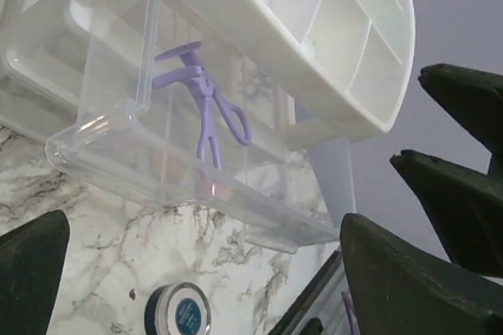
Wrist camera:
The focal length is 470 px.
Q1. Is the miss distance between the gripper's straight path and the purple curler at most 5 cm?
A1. No.

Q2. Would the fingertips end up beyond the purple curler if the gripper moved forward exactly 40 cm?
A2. Yes.

